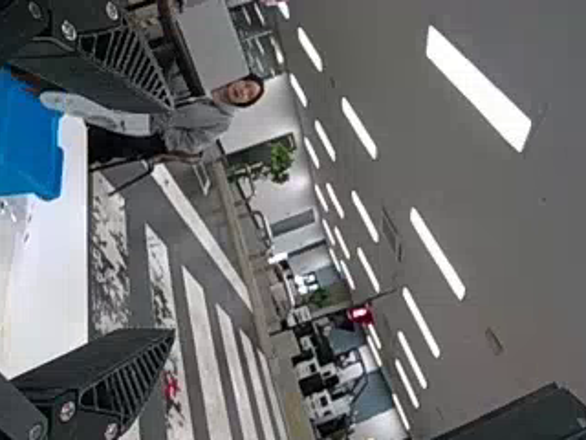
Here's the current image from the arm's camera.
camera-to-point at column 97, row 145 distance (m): 2.3
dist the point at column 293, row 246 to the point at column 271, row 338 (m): 2.0
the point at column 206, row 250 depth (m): 5.3
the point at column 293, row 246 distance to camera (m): 8.3
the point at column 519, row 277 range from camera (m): 3.1
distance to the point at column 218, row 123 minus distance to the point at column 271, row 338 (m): -4.6
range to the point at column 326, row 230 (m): 8.3
